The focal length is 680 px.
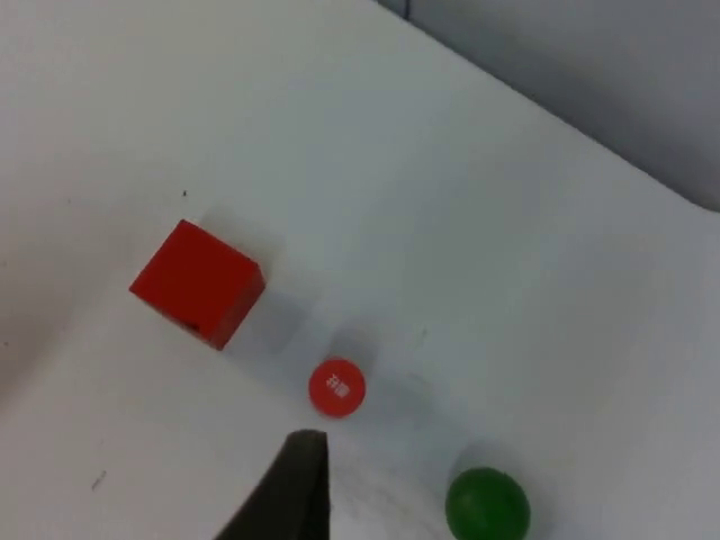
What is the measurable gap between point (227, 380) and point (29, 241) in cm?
14.8

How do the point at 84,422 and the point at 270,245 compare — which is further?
the point at 270,245

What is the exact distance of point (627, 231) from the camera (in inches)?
17.48

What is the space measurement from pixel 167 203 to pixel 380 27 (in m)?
0.19

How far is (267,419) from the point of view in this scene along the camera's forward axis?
1.300ft

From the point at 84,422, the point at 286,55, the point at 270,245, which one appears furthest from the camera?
the point at 286,55

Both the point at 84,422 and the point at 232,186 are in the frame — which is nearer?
the point at 84,422

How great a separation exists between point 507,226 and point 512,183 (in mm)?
30

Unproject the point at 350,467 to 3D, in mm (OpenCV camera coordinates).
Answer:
(-5, 102, 392)

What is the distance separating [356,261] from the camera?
16.79 inches

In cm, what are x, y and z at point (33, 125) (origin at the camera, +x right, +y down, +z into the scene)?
(-20.6, -10.4, 43.8)

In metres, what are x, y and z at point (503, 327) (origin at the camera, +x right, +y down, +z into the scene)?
(0.089, 0.024, 0.421)

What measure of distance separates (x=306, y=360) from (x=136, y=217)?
0.14 m

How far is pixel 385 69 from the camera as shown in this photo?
46.6 cm

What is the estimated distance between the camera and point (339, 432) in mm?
397

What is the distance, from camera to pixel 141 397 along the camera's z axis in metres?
0.40

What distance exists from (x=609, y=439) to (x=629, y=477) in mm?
24

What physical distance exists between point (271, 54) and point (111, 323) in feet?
0.68

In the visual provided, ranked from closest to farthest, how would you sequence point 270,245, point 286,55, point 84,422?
point 84,422 → point 270,245 → point 286,55

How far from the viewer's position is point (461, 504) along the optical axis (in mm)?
359

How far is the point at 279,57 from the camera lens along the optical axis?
0.46 meters

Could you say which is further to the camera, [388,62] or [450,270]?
[388,62]

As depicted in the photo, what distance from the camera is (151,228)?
0.42 meters
